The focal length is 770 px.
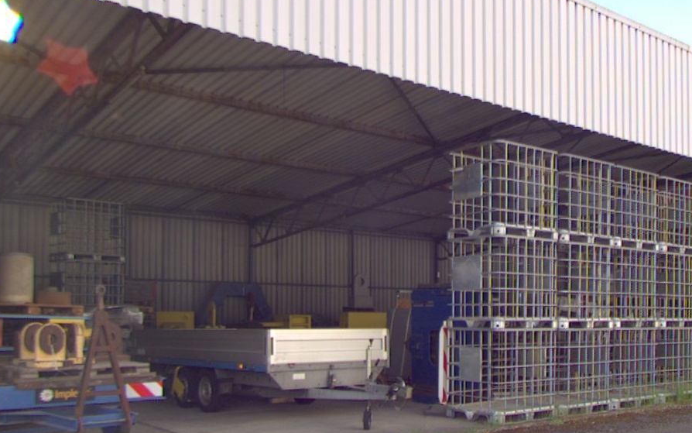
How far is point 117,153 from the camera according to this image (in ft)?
56.6

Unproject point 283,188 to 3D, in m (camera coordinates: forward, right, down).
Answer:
(20.74, -1.61, -0.67)

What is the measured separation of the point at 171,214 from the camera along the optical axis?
22.3 m

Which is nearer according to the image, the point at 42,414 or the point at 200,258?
the point at 42,414

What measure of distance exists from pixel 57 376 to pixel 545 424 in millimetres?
5558

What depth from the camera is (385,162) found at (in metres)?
18.8

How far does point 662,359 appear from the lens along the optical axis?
41.5 feet

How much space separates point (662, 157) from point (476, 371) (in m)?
12.0

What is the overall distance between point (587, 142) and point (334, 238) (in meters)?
10.1

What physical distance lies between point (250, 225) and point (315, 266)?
2.68m

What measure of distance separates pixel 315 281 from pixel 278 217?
2361 mm

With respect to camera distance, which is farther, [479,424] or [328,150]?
[328,150]

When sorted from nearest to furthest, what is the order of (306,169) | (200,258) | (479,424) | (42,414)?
1. (42,414)
2. (479,424)
3. (306,169)
4. (200,258)

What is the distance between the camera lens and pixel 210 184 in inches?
781

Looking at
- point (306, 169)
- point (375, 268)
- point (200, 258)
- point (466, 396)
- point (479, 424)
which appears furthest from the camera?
point (375, 268)

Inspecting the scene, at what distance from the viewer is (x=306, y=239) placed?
24774 millimetres

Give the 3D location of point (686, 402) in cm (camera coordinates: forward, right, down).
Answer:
(1135, 530, 277)

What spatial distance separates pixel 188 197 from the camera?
21159 mm

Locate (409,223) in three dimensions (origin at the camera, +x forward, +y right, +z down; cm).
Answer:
(2616, 216, 23)

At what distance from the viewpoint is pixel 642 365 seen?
11395 mm

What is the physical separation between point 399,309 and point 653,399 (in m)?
4.92

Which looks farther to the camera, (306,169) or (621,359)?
(306,169)

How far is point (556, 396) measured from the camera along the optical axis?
10668 mm
